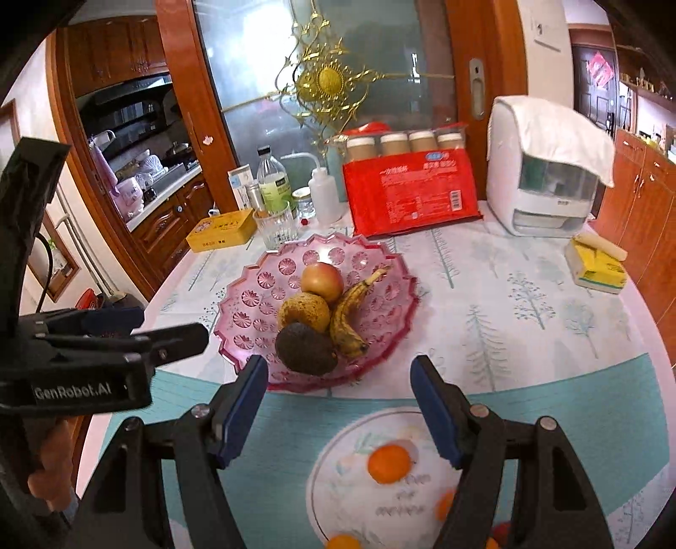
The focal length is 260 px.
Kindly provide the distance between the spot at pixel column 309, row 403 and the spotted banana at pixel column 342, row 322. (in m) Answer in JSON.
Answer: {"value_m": 0.113}
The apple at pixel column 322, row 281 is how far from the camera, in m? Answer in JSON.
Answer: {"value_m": 0.358}
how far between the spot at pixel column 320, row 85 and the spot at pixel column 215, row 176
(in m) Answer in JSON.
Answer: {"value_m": 0.401}
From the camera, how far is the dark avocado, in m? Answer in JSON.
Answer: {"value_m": 0.274}
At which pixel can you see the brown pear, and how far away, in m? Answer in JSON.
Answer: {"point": [303, 313], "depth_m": 0.327}
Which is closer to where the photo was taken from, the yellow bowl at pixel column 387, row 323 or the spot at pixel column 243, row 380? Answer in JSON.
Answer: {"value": null}
